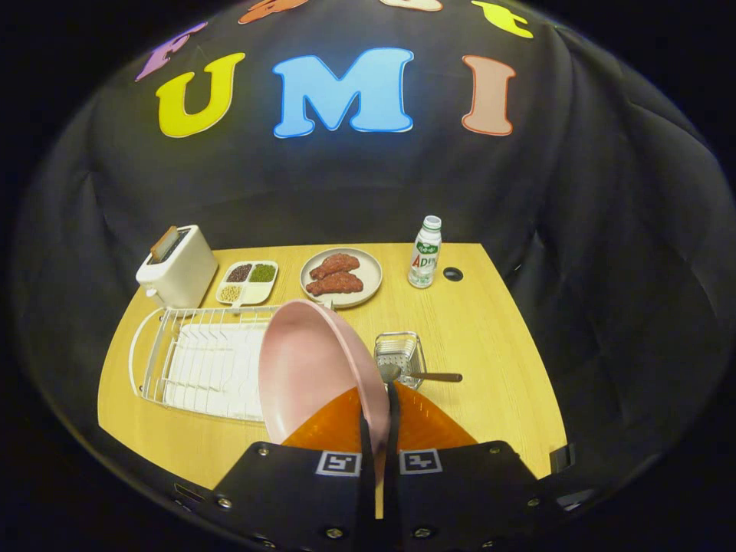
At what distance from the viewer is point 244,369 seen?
16.65 inches

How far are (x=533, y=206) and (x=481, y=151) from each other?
1.006 feet

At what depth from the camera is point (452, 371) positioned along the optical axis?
0.424 meters

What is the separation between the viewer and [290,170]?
1.976 feet

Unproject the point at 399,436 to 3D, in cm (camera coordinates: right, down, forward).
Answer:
(1.1, 7.2, 7.9)

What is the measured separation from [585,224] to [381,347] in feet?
2.346

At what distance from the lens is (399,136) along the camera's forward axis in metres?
0.535

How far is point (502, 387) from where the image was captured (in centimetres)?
38.1

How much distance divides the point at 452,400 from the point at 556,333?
618 mm

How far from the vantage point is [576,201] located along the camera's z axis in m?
0.537

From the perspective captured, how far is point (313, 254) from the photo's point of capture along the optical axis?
2.385 feet

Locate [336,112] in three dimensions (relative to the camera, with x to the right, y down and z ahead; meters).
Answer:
(-0.085, -0.461, 0.487)

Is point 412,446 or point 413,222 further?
point 413,222

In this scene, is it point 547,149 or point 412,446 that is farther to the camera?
point 547,149

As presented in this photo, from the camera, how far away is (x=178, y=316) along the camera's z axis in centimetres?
49.3

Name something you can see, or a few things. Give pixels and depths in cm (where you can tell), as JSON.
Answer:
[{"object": "dark handle", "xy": [430, 376], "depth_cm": 30.6}, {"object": "white wire dish rack", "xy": [204, 360]}, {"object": "round pink plate", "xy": [313, 369], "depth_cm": 20.2}, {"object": "small wire basket", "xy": [398, 353]}, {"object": "light wooden table", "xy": [488, 353], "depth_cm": 44.8}]

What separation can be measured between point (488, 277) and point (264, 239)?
69.1 centimetres

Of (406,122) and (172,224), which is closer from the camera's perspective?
(406,122)
